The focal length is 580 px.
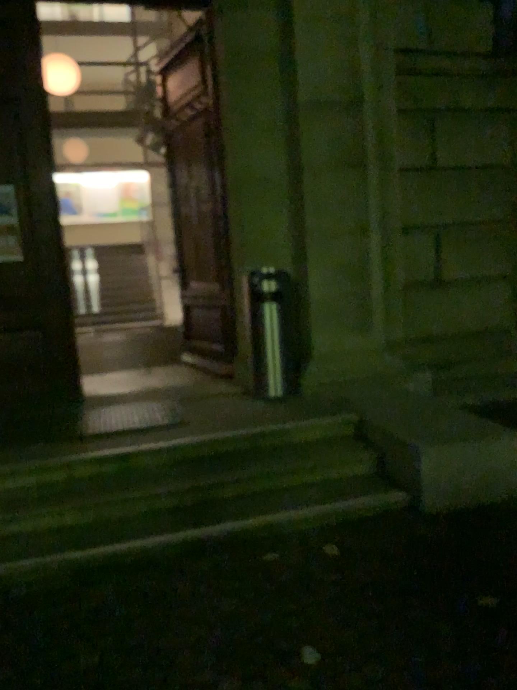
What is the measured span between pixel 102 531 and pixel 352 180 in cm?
325

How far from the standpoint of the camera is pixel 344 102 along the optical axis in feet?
15.3

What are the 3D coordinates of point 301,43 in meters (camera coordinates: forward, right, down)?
(4.57, 0.35, -2.30)

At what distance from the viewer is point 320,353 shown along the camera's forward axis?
4.83m

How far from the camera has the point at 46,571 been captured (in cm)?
295

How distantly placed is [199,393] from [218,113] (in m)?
2.28

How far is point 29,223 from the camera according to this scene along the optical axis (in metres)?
4.84

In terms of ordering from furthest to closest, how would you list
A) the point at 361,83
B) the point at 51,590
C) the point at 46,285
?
the point at 46,285 > the point at 361,83 > the point at 51,590

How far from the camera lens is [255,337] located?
461cm

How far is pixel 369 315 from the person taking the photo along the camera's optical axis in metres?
4.93

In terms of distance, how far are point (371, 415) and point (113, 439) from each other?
176cm

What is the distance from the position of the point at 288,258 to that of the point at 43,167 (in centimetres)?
219

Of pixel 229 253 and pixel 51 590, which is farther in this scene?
pixel 229 253

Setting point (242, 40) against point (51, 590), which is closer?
point (51, 590)

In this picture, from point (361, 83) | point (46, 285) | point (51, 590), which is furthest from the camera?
point (46, 285)

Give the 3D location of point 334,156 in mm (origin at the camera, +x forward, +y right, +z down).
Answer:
(4680, 613, -1448)

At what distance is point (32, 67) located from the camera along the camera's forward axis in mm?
4777

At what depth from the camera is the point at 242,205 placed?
485 centimetres

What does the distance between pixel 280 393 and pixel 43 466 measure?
185cm

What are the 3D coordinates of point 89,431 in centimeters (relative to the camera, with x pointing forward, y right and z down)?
(405, -117, 65)

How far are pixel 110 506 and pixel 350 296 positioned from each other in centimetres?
257

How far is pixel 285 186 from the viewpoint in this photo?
4.93 meters
